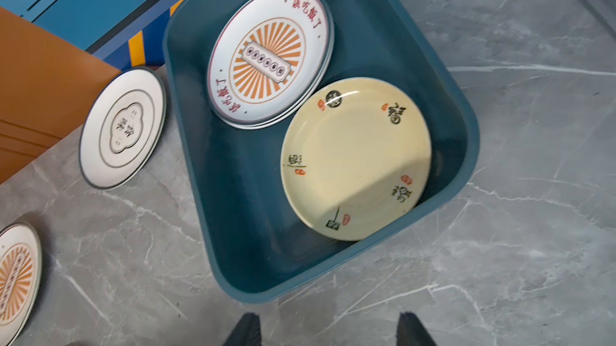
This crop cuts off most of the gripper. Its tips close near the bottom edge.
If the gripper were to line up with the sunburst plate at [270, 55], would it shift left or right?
left
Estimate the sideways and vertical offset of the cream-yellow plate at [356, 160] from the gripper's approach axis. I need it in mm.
26 millimeters right, then 71 millimeters down
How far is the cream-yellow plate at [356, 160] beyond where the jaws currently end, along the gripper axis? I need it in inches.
8.9 inches
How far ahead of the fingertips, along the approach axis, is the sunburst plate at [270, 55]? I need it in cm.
34.2 centimeters
